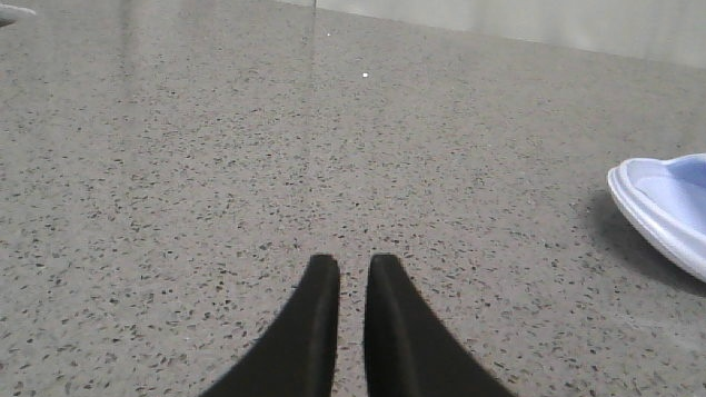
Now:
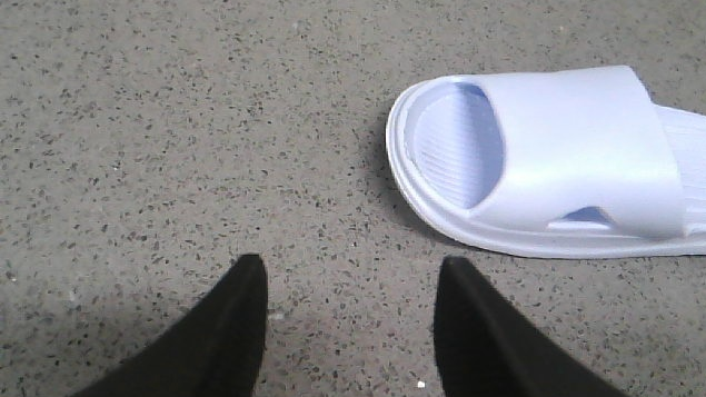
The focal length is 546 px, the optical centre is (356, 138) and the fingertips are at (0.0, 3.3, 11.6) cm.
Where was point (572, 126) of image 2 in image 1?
out of view
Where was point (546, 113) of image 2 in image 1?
out of view
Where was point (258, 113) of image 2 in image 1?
[480, 184]
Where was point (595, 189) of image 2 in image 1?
out of view
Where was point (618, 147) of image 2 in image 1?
out of view
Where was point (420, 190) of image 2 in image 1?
[657, 216]
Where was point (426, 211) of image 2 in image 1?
[666, 238]
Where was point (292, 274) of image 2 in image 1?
[533, 287]
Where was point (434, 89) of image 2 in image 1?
[646, 164]
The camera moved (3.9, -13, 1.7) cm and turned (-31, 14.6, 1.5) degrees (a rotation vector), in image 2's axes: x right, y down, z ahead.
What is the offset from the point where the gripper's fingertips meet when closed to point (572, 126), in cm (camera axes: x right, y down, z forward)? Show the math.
Same point in image 1: out of view, so can't triangulate
Depth by eye ~ 25.5 cm
Right of the camera = (x - centre x) * depth / focal length = (572 - 356) * 25.5 / 546 = 10.1 cm
Down from the camera = (y - centre y) * depth / focal length = (126 - 138) * 25.5 / 546 = -0.6 cm
Offset = (right, down, depth) - fingertips = (10.1, -0.6, 25.5) - (0.0, 3.3, 11.6) = (10.1, -3.9, 13.9) cm
Would the fingertips close on that exact spot? no
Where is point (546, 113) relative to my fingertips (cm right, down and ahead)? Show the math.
Same point in image 1: out of view, so can't triangulate
Depth by eye ~ 26.0 cm
Right of the camera = (x - centre x) * depth / focal length = (546 - 356) * 26.0 / 546 = 9.0 cm
Down from the camera = (y - centre y) * depth / focal length = (113 - 138) * 26.0 / 546 = -1.2 cm
Offset = (right, down, depth) - fingertips = (9.0, -1.2, 26.0) - (0.0, 3.3, 11.6) = (9.0, -4.5, 14.4) cm
Would the fingertips close on that exact spot? no
